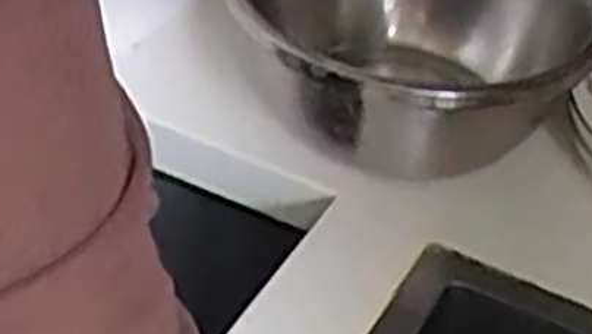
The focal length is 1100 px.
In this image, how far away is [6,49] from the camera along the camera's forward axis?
25.9 centimetres

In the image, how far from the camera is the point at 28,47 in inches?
10.36

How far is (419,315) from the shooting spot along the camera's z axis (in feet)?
2.19

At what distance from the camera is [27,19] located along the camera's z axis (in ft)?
0.86

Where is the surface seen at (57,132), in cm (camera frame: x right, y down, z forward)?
(-5.7, -0.8, 26.8)

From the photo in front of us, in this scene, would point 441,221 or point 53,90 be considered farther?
point 441,221

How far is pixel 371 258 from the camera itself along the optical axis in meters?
0.69

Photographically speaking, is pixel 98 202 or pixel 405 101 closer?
pixel 98 202

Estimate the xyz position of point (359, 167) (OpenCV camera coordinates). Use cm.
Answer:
(4.2, 0.0, 72.4)

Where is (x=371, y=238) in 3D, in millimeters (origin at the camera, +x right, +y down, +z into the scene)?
(48, 45, 697)

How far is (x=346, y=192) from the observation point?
0.72 metres

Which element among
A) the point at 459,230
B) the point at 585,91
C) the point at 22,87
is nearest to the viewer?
the point at 22,87

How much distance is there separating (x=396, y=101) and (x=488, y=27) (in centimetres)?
13.5

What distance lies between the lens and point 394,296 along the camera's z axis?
0.67m

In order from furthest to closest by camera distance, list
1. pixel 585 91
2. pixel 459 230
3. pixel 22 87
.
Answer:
pixel 585 91 > pixel 459 230 > pixel 22 87

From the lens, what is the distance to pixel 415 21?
31.41 inches

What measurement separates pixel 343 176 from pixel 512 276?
13.1 cm

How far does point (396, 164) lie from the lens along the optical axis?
0.71 meters

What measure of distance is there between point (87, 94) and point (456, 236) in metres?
0.43

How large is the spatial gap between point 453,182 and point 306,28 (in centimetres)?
14.5

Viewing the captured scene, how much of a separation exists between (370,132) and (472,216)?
85mm

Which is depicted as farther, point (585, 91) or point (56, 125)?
point (585, 91)

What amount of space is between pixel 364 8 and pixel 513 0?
108mm
